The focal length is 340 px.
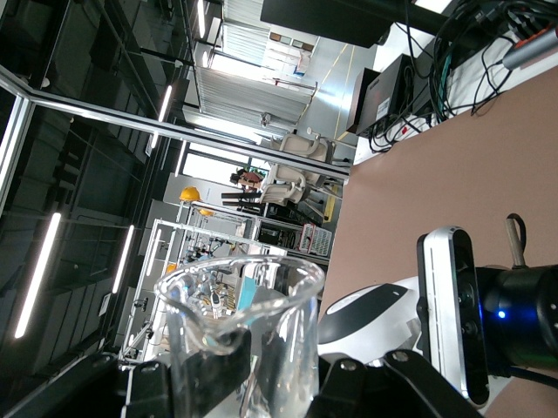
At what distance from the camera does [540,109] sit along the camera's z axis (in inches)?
19.75

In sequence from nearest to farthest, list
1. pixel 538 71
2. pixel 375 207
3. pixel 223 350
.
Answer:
pixel 223 350 < pixel 538 71 < pixel 375 207

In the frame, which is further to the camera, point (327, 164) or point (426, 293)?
point (327, 164)

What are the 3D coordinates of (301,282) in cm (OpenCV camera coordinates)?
(0.8, 2.7, 12.7)

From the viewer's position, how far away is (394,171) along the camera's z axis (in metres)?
0.928

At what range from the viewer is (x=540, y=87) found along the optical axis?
513 millimetres

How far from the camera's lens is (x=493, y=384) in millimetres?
182

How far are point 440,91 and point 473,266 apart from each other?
2.379ft

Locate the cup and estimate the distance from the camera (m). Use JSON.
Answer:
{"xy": [241, 335], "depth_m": 0.095}

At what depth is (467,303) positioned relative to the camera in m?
0.149

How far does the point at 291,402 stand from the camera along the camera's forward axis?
9.0 cm

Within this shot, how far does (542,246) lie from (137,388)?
52.7cm

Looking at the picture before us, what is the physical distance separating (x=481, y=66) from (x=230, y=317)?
2.535 feet

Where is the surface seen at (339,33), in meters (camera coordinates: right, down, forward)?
(0.156, -0.474, 0.896)

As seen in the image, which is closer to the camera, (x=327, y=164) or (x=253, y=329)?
(x=253, y=329)

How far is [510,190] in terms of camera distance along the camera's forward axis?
0.522 meters

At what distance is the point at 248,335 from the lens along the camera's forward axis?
95 mm

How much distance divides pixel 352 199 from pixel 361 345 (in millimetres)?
981
